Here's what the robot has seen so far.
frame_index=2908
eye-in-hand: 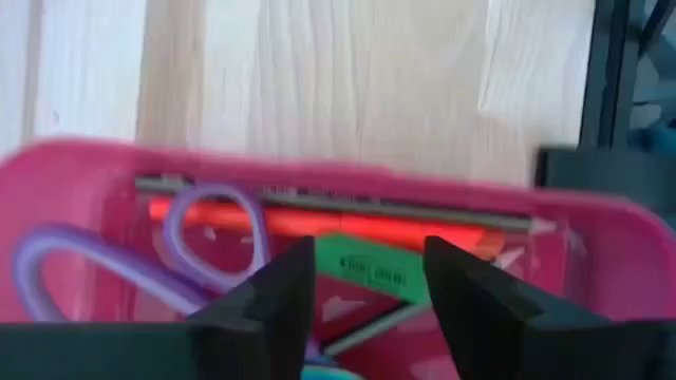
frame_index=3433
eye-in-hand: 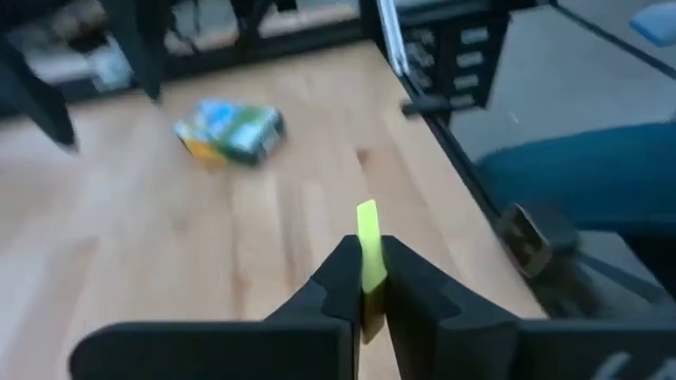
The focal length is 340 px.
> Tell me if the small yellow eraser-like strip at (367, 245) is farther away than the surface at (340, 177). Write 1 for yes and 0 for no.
0
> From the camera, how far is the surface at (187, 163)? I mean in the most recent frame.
roughly 410mm
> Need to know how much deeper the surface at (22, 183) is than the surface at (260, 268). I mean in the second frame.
roughly 118mm
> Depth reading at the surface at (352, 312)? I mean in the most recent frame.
roughly 63mm
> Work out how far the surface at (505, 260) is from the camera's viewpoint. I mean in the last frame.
roughly 282mm
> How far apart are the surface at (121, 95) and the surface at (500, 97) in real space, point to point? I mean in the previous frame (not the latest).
roughly 158mm
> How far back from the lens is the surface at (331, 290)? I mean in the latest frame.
roughly 70mm
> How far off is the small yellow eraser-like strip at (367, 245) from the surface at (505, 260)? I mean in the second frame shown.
roughly 227mm
